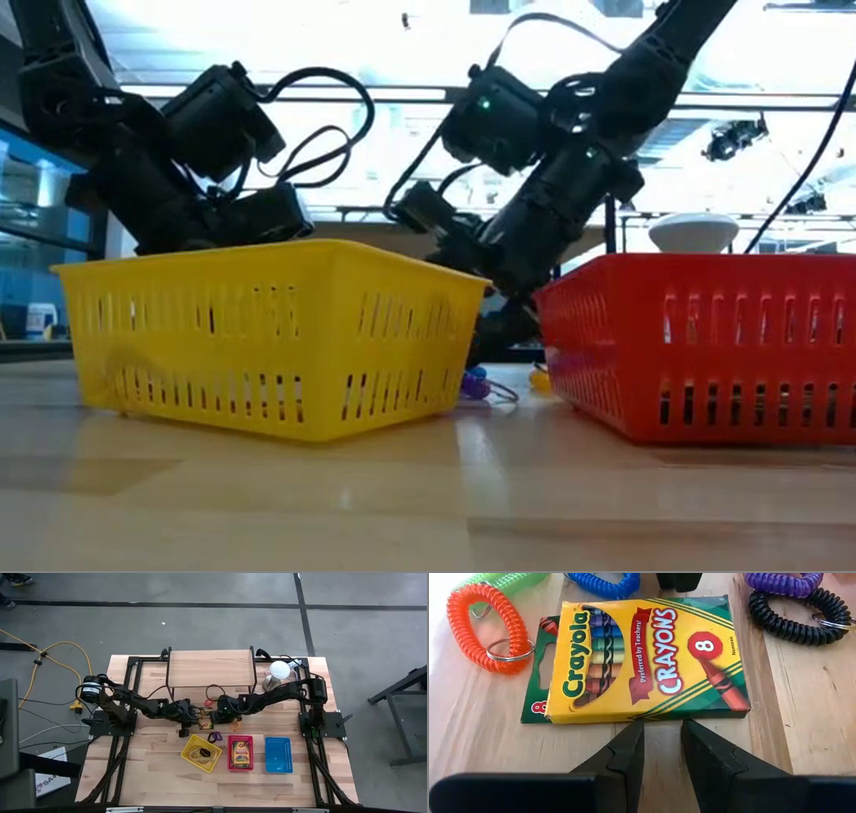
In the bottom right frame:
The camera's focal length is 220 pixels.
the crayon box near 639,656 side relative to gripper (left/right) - left
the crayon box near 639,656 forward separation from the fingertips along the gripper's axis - 1.0 centimeters
